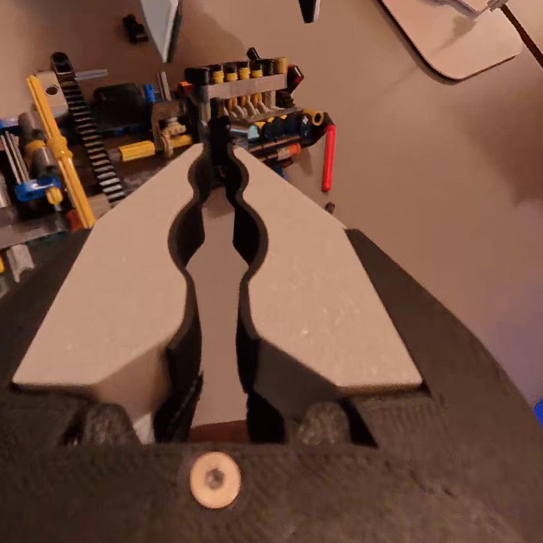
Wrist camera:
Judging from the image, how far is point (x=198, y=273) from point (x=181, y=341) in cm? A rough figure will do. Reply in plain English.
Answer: Measured point to point, point (x=198, y=273) and point (x=181, y=341) are 12 cm apart.
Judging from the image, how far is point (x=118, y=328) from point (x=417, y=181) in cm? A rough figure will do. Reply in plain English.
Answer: Measured point to point, point (x=118, y=328) and point (x=417, y=181) are 25 cm apart.
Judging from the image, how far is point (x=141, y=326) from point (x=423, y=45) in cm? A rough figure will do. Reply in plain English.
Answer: Measured point to point, point (x=141, y=326) and point (x=423, y=45) are 35 cm apart.
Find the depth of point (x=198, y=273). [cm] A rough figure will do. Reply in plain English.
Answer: The picture puts point (x=198, y=273) at a depth of 19 cm.
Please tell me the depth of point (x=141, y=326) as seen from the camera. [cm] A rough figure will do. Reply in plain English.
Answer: The camera sees point (x=141, y=326) at a depth of 7 cm.
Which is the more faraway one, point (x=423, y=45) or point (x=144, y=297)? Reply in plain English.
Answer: Of point (x=423, y=45) and point (x=144, y=297), the camera is farther from point (x=423, y=45).
